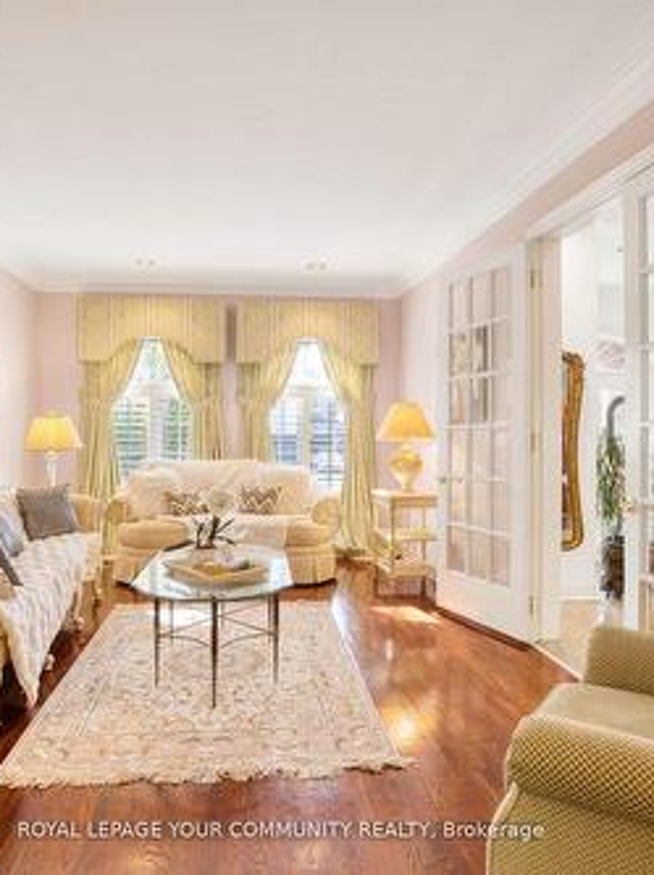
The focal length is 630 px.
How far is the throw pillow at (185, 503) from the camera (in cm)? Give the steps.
Endpoints: (165, 507), (207, 507)
Physical span ≈ 36.6 cm
Span in pixels = 207 − 165 = 42 px
Distance = focal length × physical span / span in pixels = 630 × 36.6 / 42 = 549.0 cm
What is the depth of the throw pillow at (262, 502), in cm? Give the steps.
Endpoints: (239, 498), (279, 498)
Physical span ≈ 36.5 cm
Span in pixels = 279 − 239 = 40 px
Distance = focal length × physical span / span in pixels = 630 × 36.5 / 40 = 574.9 cm
